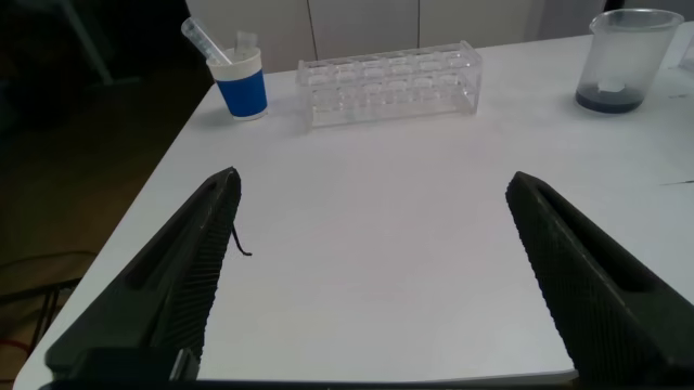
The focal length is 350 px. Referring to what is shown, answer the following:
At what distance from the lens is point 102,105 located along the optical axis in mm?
2715

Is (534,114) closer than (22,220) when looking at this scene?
Yes

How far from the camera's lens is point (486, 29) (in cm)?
116.7

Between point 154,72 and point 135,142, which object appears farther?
point 154,72

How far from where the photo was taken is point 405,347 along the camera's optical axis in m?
0.248

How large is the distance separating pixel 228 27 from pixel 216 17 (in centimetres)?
4.7

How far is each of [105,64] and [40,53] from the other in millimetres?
473

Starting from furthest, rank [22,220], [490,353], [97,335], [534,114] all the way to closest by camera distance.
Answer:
[22,220], [534,114], [490,353], [97,335]

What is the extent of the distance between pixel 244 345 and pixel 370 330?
0.314 ft

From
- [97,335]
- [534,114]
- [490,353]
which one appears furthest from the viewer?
[534,114]

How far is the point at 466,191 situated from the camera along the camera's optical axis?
359 millimetres

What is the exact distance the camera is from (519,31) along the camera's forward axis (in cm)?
110.3

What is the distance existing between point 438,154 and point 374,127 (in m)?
0.105

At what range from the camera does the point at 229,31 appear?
1214 mm

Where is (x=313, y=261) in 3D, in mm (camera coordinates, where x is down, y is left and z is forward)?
(61, 24, 315)

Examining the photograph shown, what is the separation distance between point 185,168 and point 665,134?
0.573 meters

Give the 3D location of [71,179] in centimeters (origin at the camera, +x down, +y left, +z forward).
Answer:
(-8.2, 153.8, 197.9)

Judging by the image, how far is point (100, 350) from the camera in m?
0.061

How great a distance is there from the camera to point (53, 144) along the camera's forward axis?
91.43 inches

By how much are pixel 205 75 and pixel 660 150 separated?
3099 mm

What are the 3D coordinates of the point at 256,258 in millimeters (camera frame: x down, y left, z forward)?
(60, 78, 327)

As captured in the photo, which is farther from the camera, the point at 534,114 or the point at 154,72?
the point at 154,72

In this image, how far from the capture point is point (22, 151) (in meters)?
2.307
